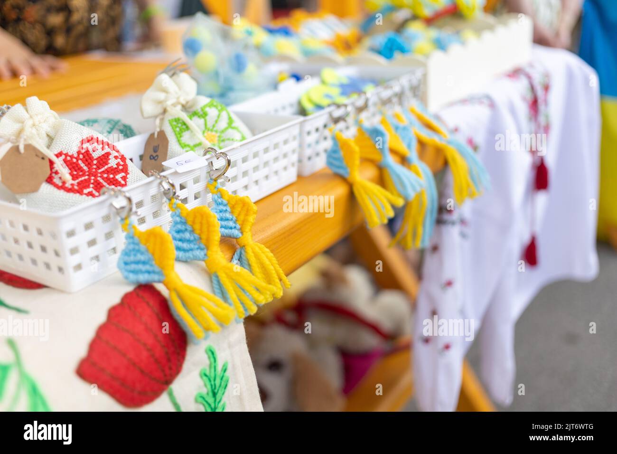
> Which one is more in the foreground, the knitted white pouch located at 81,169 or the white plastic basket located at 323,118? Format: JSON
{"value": "knitted white pouch"}
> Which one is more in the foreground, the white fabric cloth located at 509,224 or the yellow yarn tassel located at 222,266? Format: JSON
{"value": "yellow yarn tassel"}
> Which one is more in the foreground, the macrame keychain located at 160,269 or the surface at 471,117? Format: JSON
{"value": "macrame keychain located at 160,269"}
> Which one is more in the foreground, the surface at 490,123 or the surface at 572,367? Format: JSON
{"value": "surface at 490,123"}
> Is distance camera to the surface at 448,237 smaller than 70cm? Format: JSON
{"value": false}
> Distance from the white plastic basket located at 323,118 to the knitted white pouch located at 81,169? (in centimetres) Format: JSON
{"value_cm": 26.4}
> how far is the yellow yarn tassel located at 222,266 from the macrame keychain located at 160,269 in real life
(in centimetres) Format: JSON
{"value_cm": 4.7}
